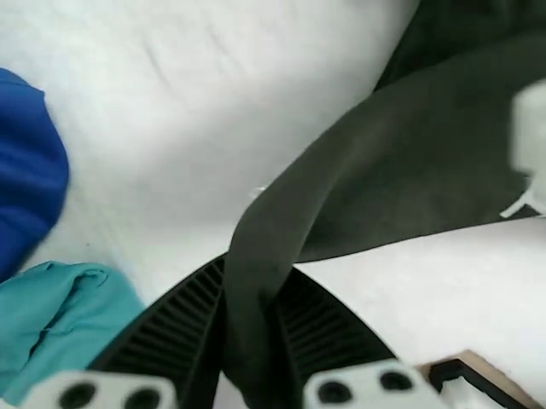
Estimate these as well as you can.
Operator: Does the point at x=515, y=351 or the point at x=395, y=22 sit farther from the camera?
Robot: point at x=515, y=351
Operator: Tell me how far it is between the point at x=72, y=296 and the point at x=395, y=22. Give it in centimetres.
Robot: 16.9
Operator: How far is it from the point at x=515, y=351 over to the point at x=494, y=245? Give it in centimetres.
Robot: 5.9
